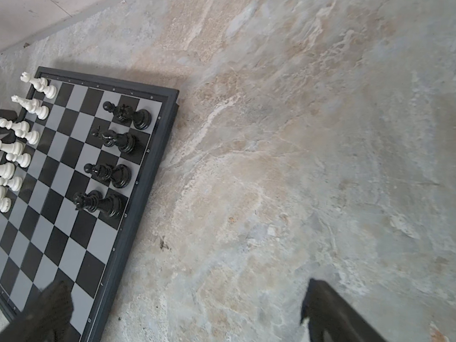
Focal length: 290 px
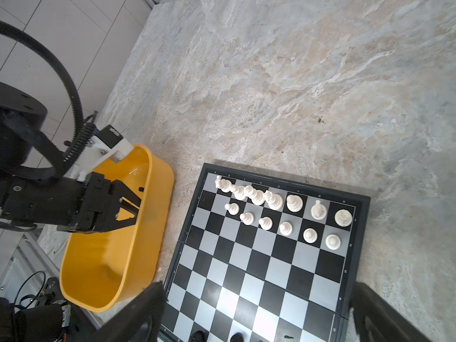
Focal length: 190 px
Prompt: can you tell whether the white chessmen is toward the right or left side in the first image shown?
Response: Left

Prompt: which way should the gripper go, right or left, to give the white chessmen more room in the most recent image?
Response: Left

